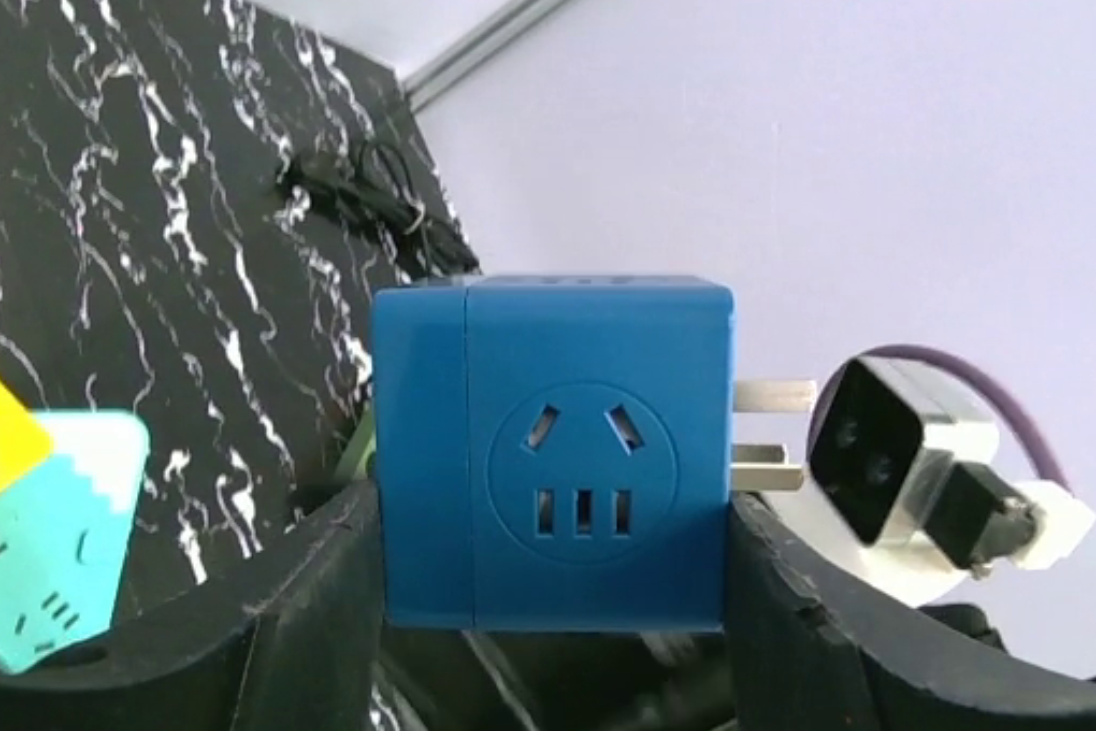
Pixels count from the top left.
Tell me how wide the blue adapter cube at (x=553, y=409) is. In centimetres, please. About 5.5 centimetres
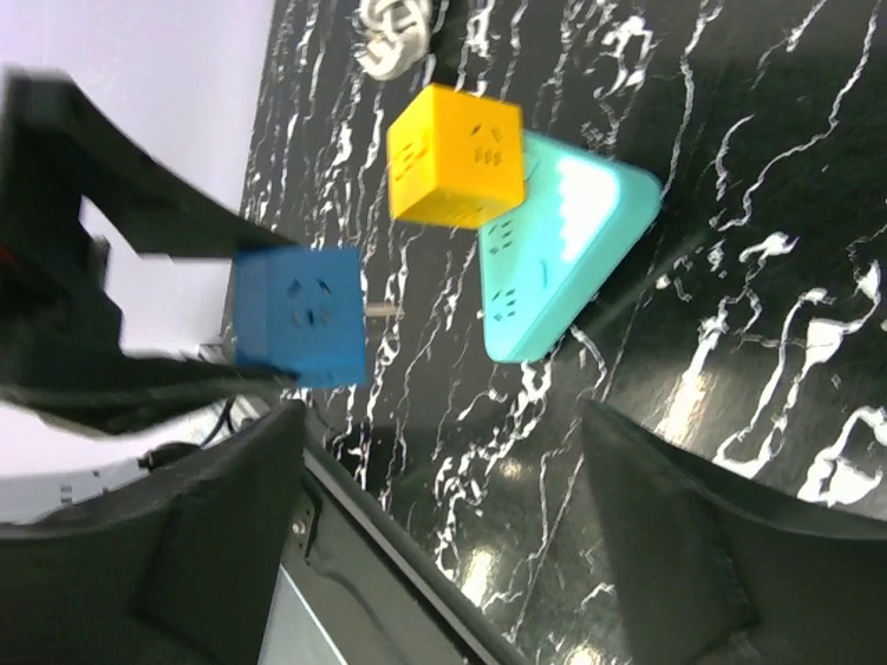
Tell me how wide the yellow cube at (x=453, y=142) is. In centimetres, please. About 7.9 centimetres
